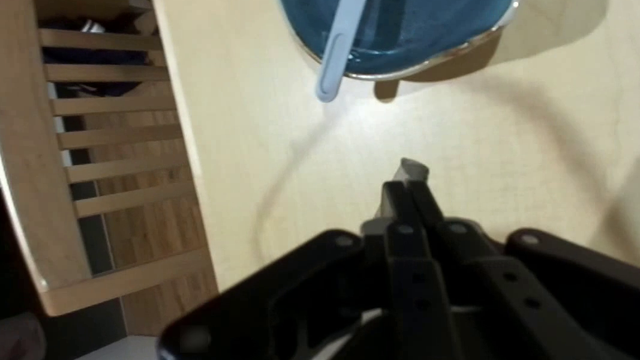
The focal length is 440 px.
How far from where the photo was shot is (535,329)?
0.080 meters

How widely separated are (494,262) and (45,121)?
1.985 feet

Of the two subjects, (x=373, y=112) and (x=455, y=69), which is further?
(x=373, y=112)

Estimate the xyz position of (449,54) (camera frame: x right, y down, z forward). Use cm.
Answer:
(7.4, -7.2, 24.7)

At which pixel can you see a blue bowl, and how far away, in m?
(440, 12), 0.278 m

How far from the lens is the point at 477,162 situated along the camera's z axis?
0.290 metres

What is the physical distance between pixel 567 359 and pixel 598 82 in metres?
0.220

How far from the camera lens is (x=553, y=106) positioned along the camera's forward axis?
0.256 m

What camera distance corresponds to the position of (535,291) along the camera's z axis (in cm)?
9.3

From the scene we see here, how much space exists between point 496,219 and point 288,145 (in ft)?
0.618

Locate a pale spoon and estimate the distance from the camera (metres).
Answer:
(345, 36), 0.291 metres

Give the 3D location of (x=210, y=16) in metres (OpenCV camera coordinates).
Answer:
(-0.110, -0.164, 0.438)

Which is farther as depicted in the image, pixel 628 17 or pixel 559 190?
pixel 559 190

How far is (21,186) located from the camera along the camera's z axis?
52.8cm

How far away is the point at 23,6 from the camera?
0.569 meters

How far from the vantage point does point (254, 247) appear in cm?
44.4

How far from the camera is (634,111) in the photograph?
0.232m

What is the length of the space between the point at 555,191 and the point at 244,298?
0.229 meters

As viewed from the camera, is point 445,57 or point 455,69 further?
point 455,69
